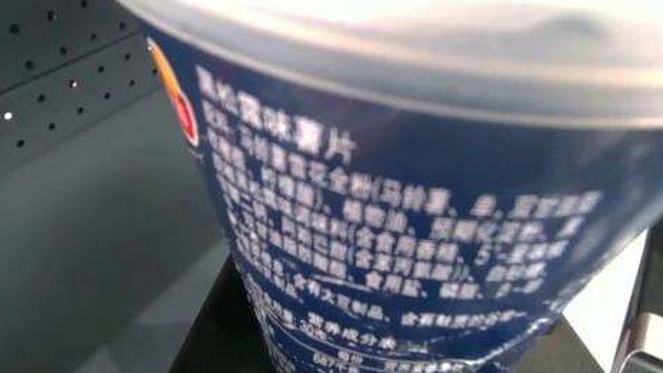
Would point 115,122 be more than 0.2 m from the camera in this shot? Write 1 for yes and 0 for no.
1
Would point 20,66 be more than 0.19 m from the camera in this shot? Write 1 for yes and 0 for no.
1
Would point 57,75 be more than 0.7 m from the camera in this shot? Write 1 for yes and 0 for no.
0
Would point 650,282 be more than 0.9 m from the camera in this shot? Write 1 for yes and 0 for no.
0
